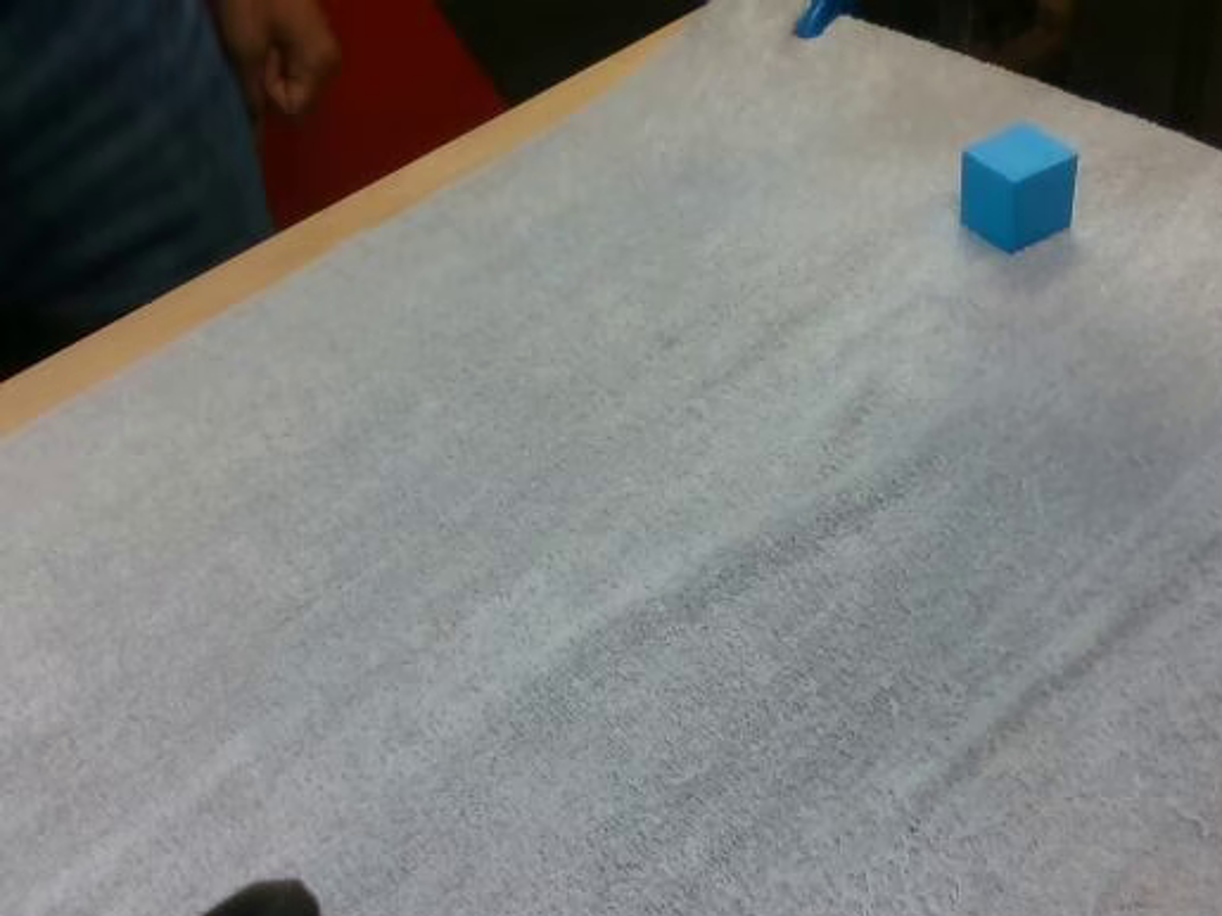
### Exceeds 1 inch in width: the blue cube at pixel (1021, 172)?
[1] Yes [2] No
[1] Yes

